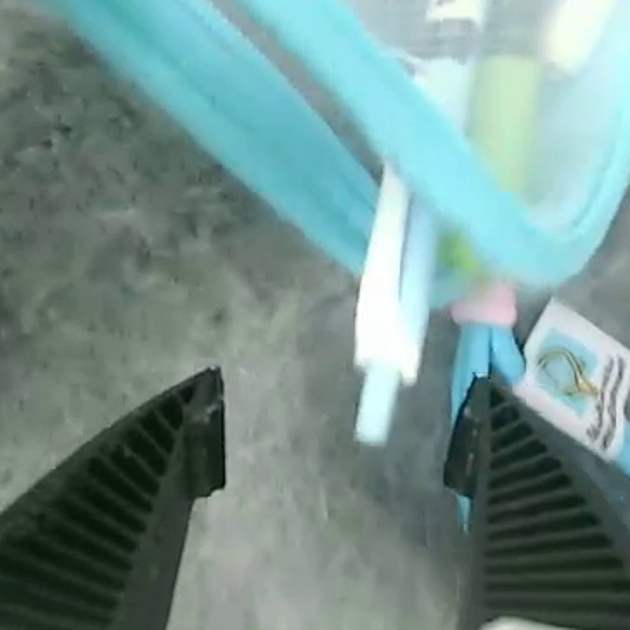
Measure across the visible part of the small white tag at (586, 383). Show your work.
Physical size ~ 3.0 cm
Edges: (526, 342), (623, 408)
Size in the image = sqrt((623 - 526)**2 + (408 - 342)**2) = 117 px
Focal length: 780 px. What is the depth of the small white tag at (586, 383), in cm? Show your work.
Distance from the camera = focal length * physical size / size in the image = 780 * 3.0 / 117 = 20.0 cm
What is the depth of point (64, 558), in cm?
9.0
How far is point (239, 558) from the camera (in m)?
0.183
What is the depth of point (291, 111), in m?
0.152
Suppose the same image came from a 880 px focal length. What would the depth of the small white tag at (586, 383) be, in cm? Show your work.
Distance from the camera = focal length * physical size / size in the image = 880 * 3.0 / 117 = 22.6 cm
